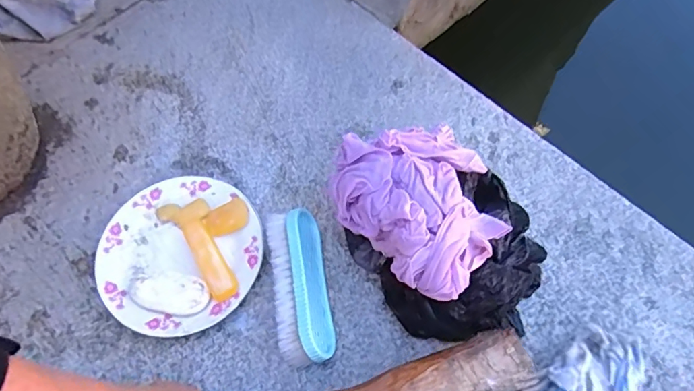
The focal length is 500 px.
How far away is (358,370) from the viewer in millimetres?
487

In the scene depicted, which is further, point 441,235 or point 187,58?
point 187,58

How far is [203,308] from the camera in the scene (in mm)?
499

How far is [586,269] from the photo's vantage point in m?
0.523

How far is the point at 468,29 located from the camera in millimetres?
1177

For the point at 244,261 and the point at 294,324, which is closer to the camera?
the point at 294,324

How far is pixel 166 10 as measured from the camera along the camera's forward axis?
0.713m

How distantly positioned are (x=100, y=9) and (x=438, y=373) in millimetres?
652

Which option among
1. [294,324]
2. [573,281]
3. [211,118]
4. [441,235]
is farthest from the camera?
[211,118]

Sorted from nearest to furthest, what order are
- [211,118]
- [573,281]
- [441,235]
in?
[441,235] → [573,281] → [211,118]

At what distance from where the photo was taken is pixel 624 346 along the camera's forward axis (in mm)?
466

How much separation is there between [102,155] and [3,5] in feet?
0.850

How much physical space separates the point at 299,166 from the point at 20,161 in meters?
0.317

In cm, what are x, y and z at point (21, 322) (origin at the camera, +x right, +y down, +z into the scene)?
(-34.0, 13.3, 51.8)

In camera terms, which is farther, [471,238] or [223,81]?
[223,81]

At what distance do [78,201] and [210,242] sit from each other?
185 millimetres

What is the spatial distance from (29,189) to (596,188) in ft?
2.163

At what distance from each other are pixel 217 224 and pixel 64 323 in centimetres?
18.6

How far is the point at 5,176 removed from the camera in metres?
0.549

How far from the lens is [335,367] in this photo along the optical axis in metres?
0.490

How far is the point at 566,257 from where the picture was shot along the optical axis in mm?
528

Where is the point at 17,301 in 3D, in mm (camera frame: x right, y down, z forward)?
(-353, 113, 530)

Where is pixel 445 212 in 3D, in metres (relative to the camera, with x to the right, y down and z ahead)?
(0.083, 0.014, 0.418)
